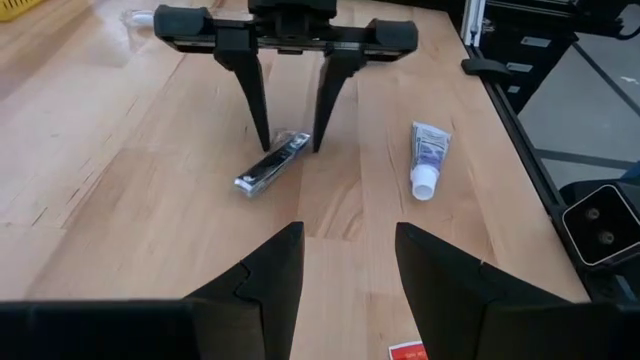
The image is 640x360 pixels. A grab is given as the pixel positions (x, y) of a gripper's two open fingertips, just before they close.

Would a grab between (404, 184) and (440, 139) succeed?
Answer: No

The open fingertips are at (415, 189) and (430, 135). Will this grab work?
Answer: No

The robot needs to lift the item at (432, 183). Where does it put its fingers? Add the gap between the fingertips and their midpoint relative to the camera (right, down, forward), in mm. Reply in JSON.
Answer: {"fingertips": [[397, 152], [456, 168]], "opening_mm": 50, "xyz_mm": [86, -19, 268]}

